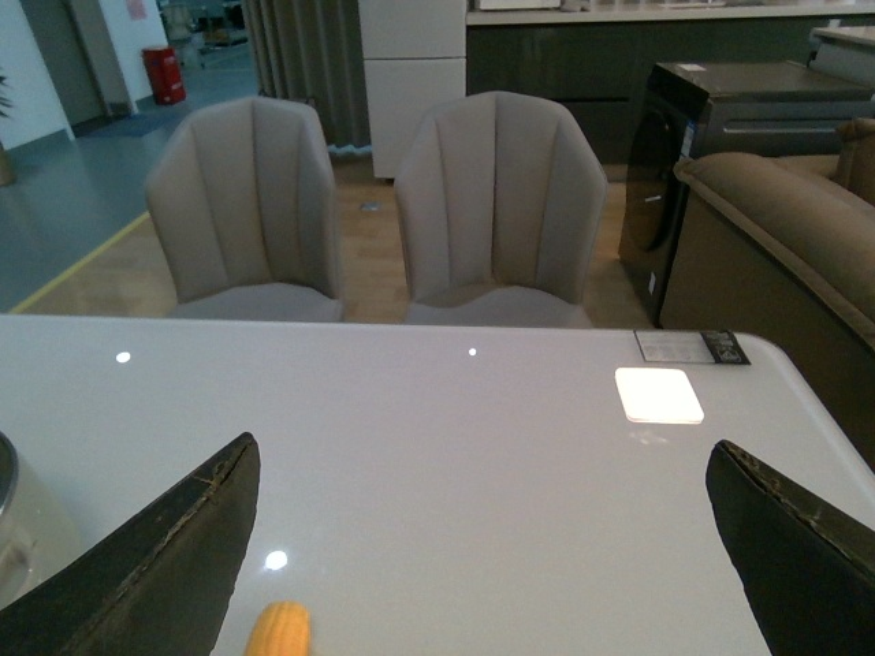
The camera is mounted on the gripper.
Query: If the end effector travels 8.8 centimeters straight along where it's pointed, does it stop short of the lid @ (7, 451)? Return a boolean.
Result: true
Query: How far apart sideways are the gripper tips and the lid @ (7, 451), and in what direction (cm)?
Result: 32.2 to the left
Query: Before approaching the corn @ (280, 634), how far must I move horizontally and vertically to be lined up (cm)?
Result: 11.7 to the left and 29.7 down
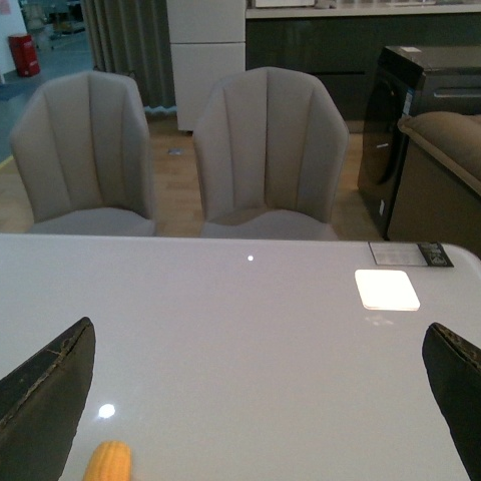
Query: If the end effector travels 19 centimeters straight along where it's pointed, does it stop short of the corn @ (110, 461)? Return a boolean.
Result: false
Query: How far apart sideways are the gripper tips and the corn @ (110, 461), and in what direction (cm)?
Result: 11.8 to the left
